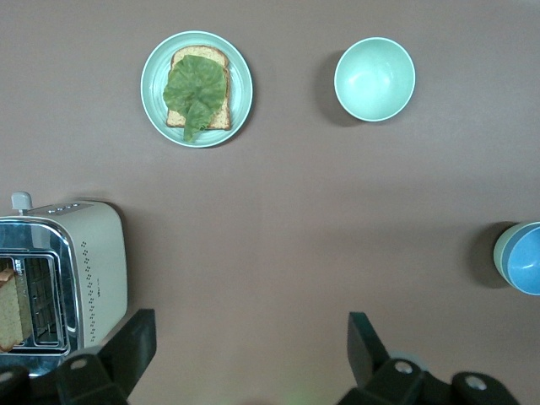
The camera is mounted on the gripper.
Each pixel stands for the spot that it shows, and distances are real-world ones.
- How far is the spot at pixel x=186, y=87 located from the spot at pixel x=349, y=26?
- It comes to 310 millimetres.
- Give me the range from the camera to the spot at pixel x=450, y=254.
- That's 647 millimetres.
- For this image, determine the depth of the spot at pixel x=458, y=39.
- Roughly 583 millimetres from the viewpoint.
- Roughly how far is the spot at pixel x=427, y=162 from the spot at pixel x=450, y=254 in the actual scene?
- About 191 millimetres, straight-line.
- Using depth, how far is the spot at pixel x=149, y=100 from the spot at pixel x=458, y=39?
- Around 567 millimetres, point to point.
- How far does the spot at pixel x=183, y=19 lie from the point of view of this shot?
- That's 581 millimetres.
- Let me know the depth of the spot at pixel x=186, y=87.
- Depth: 569 millimetres.
